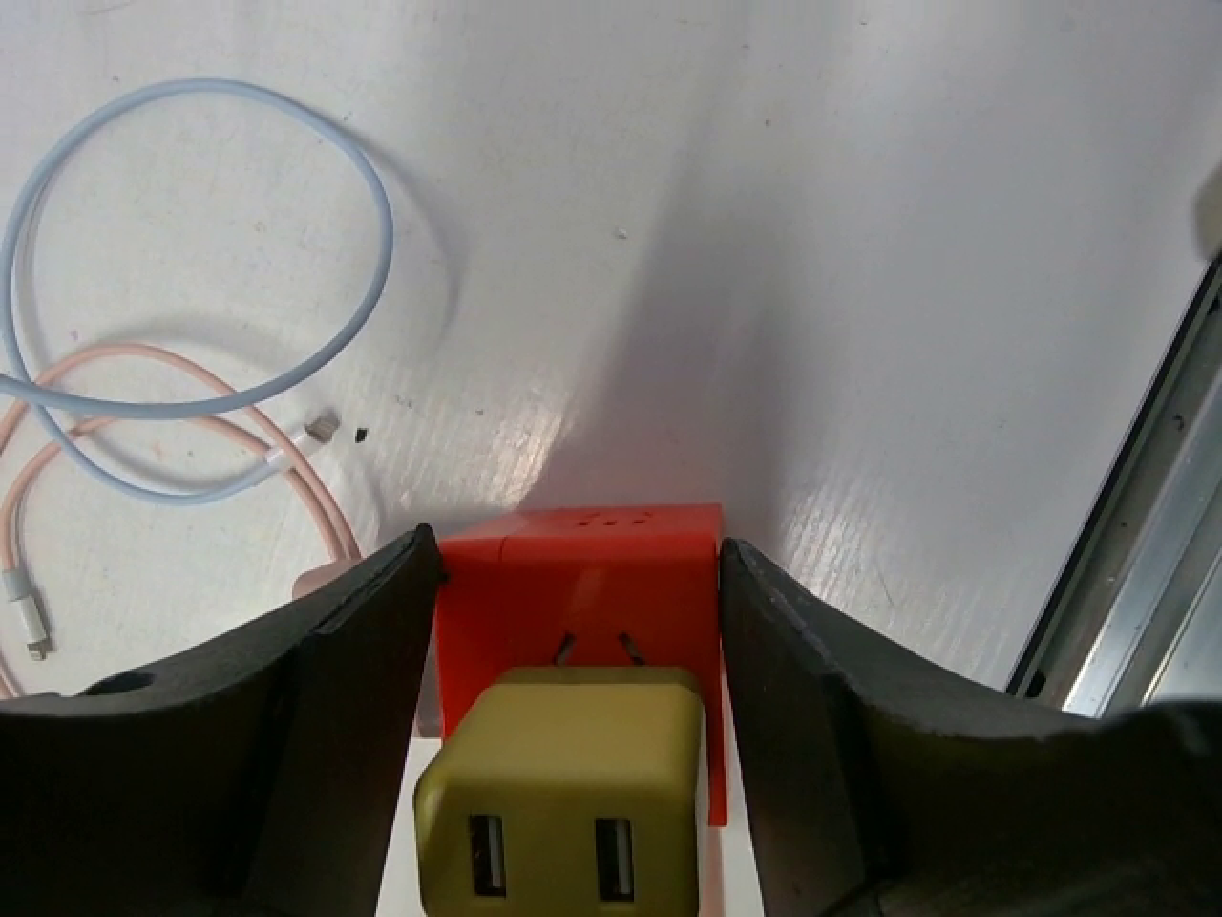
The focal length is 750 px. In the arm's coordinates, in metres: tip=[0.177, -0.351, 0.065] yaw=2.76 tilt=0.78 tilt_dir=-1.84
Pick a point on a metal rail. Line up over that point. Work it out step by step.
Metal rail: pixel (1146, 554)
Going straight down, the gripper lands at: (578, 552)
Error right in the image ≈ 0.137 m
Error up in the image ≈ -0.009 m
Image right, in the arm's axes = (cos(yaw), sin(yaw)) = (cos(2.76), sin(2.76)) = (-0.928, 0.372)
Image up, in the arm's axes = (-sin(yaw), cos(yaw)) = (-0.372, -0.928)
Move = error right * image right + error up * image up = 0.137 * (-0.928, 0.372) + (-0.009) * (-0.372, -0.928) = (-0.124, 0.059) m
Goal = tip + move = (0.177, -0.351) + (-0.124, 0.059) = (0.053, -0.292) m
Length of the move = sqrt((-0.124)^2 + 0.059^2) = 0.137 m
Lined up before the move (within 0.02 m)? 0.137 >= 0.02, so no
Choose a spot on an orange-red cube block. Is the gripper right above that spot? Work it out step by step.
Orange-red cube block: pixel (577, 595)
Going straight down, the gripper lands at: (578, 552)
Error right in the image ≈ 0.002 m
Error up in the image ≈ -0.005 m
Image right, in the arm's axes = (cos(yaw), sin(yaw)) = (cos(2.76), sin(2.76)) = (-0.928, 0.372)
Image up, in the arm's axes = (-sin(yaw), cos(yaw)) = (-0.372, -0.928)
Move = error right * image right + error up * image up = 0.002 * (-0.928, 0.372) + (-0.005) * (-0.372, -0.928) = (0.000, 0.005) m
Goal = tip + move = (0.177, -0.351) + (0.000, 0.005) = (0.177, -0.346) m
Length of the move = sqrt(0.000^2 + 0.005^2) = 0.005 m
Lined up (within 0.02 m)? 0.005 < 0.02, so yes
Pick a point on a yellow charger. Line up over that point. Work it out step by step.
Yellow charger: pixel (558, 805)
Going straight down, the gripper lands at: (578, 552)
Error right in the image ≈ 0.007 m (as if seen from straight overhead; perspective puts the point's pixel left of the landing spot)
Error up in the image ≈ -0.019 m
Image right, in the arm's axes = (cos(yaw), sin(yaw)) = (cos(2.76), sin(2.76)) = (-0.928, 0.372)
Image up, in the arm's axes = (-sin(yaw), cos(yaw)) = (-0.372, -0.928)
Move = error right * image right + error up * image up = 0.007 * (-0.928, 0.372) + (-0.019) * (-0.372, -0.928) = (0.001, 0.020) m
Goal = tip + move = (0.177, -0.351) + (0.001, 0.020) = (0.178, -0.331) m
Length of the move = sqrt(0.001^2 + 0.020^2) = 0.02002 m
Lined up before the move (within 0.02 m)? 0.02002 >= 0.02, so no
